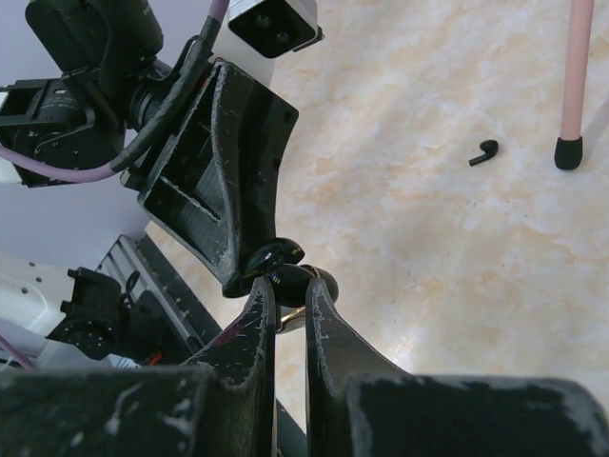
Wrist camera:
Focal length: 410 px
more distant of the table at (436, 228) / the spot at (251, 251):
The table at (436, 228).
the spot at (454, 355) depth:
330 mm.
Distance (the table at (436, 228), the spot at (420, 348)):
114 mm.
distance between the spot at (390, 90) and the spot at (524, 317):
326 mm.
